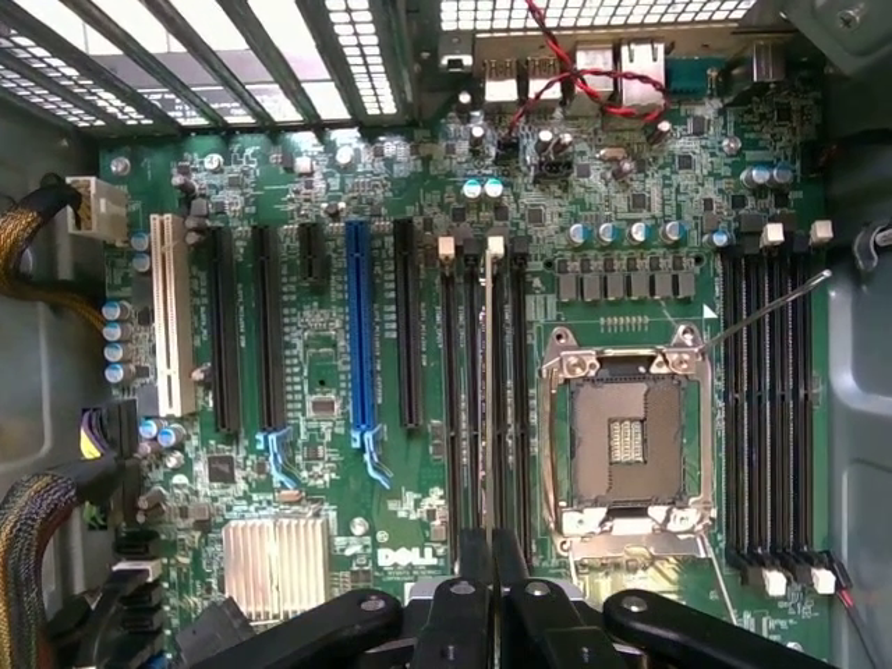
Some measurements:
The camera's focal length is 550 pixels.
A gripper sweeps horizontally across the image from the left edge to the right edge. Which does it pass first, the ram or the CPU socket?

The ram

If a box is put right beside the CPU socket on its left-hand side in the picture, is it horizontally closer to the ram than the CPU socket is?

Yes

